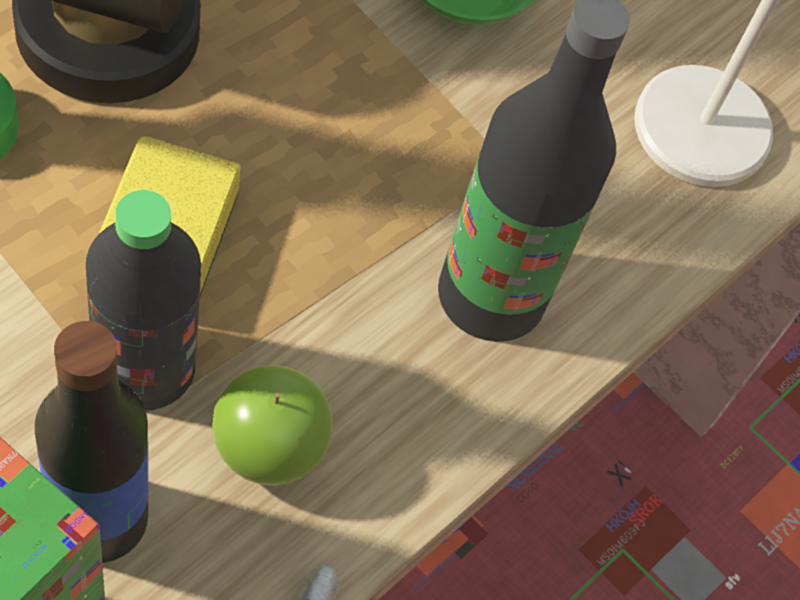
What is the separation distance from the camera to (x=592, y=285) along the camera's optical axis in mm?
1100

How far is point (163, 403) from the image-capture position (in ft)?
3.30

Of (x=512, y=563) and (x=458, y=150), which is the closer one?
(x=458, y=150)

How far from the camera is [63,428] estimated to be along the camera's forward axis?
818 millimetres

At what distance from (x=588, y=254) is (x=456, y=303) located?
0.385ft

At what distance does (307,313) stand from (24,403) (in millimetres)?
192

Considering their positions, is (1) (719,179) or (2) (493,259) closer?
(2) (493,259)

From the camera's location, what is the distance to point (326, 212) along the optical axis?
1.10m

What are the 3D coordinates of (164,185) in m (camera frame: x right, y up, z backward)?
(-0.155, 0.075, -1.047)

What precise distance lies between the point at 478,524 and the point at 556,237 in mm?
872

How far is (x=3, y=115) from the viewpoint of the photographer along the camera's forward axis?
1.06 m

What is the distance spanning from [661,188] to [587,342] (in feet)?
0.47

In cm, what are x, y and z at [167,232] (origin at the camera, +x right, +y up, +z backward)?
(-12.7, 3.7, -86.6)

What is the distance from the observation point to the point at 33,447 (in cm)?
98.8

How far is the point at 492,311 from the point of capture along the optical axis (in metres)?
1.03

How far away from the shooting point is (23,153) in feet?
3.56

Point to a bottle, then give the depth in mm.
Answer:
(147, 297), 889 mm
